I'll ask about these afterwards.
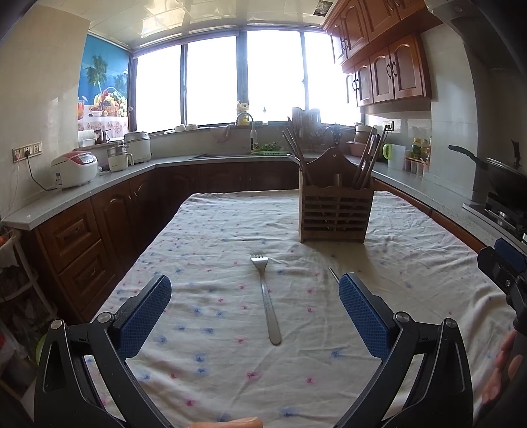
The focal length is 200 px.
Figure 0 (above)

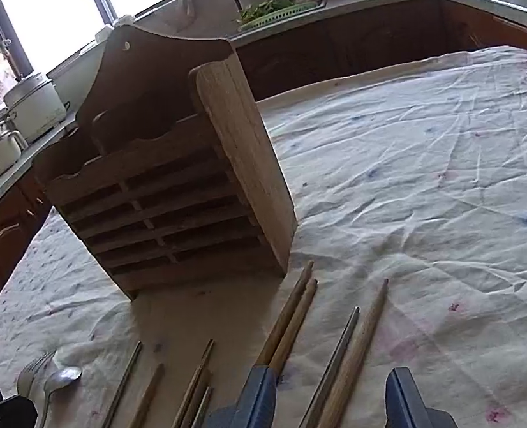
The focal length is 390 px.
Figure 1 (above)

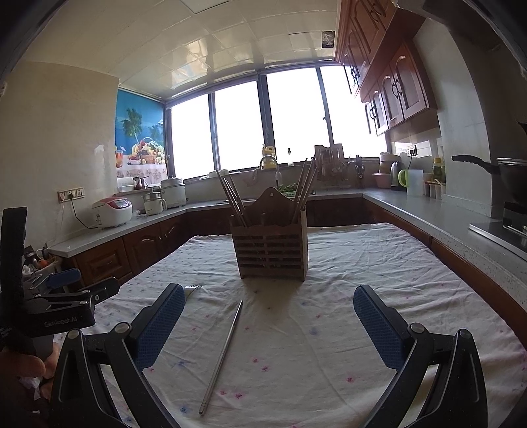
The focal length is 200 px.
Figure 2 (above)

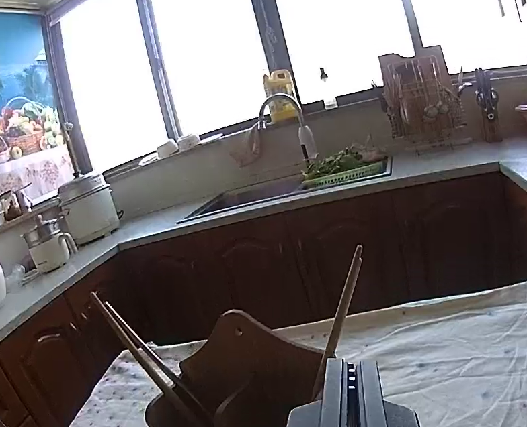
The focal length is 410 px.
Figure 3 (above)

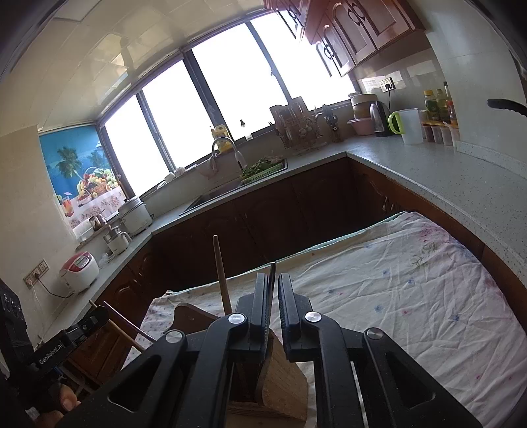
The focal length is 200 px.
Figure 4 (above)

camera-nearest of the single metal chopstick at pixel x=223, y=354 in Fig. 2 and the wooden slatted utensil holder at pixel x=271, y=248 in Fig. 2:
The single metal chopstick
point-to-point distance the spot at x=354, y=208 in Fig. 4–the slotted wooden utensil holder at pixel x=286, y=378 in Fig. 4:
115 cm
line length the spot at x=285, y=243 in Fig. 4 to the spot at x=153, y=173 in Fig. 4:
163 cm
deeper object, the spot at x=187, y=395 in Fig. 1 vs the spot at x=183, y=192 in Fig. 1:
The spot at x=183, y=192 in Fig. 1
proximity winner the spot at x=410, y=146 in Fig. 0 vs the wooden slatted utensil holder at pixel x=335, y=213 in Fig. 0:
The wooden slatted utensil holder at pixel x=335, y=213 in Fig. 0
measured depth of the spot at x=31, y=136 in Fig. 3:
204 cm
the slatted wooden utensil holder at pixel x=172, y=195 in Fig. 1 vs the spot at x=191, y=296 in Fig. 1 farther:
The spot at x=191, y=296 in Fig. 1
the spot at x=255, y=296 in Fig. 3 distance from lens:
148 cm
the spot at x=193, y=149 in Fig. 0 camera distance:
189 cm
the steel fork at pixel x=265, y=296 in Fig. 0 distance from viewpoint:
26 cm
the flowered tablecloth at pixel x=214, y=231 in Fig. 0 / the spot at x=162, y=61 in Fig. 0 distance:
240 cm
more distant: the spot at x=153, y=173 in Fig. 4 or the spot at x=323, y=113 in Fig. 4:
The spot at x=153, y=173 in Fig. 4
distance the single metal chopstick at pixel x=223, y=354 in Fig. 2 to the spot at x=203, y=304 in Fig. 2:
14 cm
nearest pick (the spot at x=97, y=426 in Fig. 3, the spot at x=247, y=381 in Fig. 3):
The spot at x=247, y=381 in Fig. 3
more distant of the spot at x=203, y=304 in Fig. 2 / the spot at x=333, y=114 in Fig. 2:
The spot at x=333, y=114 in Fig. 2
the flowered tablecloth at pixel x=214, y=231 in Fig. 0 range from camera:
45 cm
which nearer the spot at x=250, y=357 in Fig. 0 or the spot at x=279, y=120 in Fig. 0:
The spot at x=250, y=357 in Fig. 0
